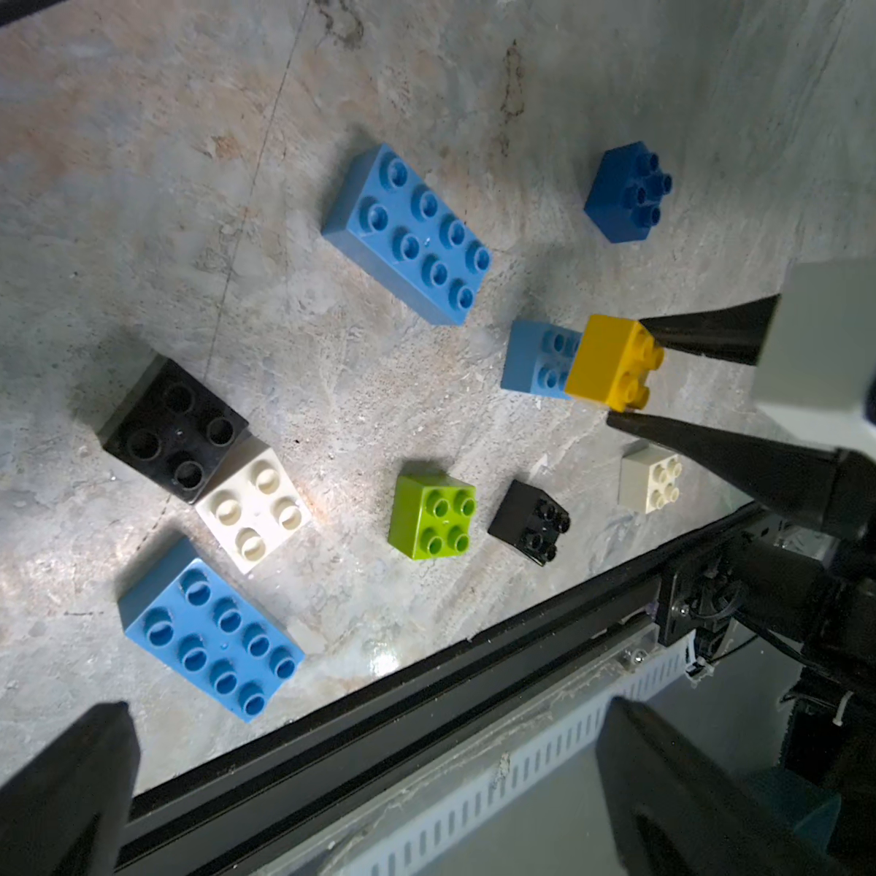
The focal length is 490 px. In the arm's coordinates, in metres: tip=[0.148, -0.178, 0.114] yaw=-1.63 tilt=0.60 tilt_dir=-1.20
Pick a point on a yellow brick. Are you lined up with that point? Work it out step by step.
Yellow brick: at (619, 351)
Spot straight below the gripper: (229, 551)
Gap right in the picture ≈ 0.160 m
Gap up in the picture ≈ 0.061 m
Picture right, in the arm's axes = (cos(yaw), sin(yaw)) = (cos(-1.63), sin(-1.63)) = (-0.059, -0.998)
Picture up, in the arm's axes = (-sin(yaw), cos(yaw)) = (0.998, -0.059)
Move = gap right × picture right + gap up × picture up = 0.160 × (-0.059, -0.998) + 0.061 × (0.998, -0.059) = (0.051, -0.163) m
Goal = tip + move = (0.148, -0.178) + (0.051, -0.163) = (0.199, -0.341) m
Distance to move = √(0.051² + (-0.163)²) = 0.171 m
Lined up (within 0.02 m)? 0.171 ≥ 0.02, so no
